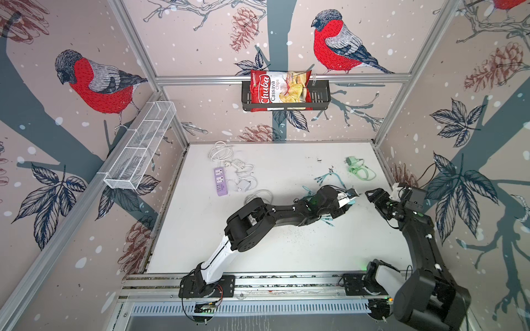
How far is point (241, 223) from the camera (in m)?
0.542
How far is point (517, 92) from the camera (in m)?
0.547
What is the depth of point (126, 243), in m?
0.776
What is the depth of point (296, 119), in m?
1.193
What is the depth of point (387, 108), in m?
1.113
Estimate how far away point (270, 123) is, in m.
1.196
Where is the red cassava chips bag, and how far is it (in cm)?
(267, 87), 91.1 cm
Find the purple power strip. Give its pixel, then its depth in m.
(221, 181), 1.030 m
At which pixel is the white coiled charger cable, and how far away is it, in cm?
(223, 152), 119.1 cm
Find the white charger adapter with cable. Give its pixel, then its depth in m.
(245, 180), 1.048 m
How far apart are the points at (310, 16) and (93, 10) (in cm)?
81.4
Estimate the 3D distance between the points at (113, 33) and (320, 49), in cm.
82.1
